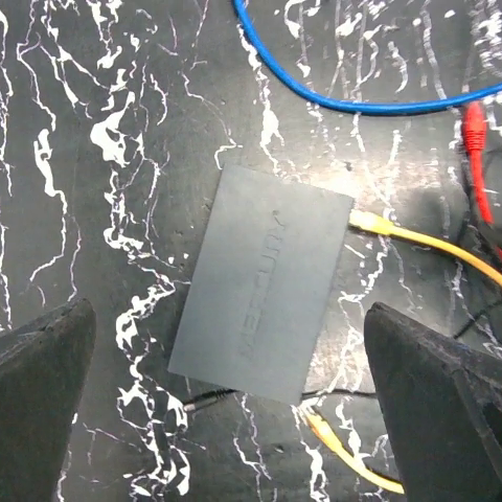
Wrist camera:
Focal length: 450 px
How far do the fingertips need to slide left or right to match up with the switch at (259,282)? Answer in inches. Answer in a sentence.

The side offset from the fingertips to the switch at (259,282) works out to 0.8 in right.

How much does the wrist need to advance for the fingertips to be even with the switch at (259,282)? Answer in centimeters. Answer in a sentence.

The forward offset of the switch at (259,282) from the gripper's fingertips along the approach axis is 11.2 cm.

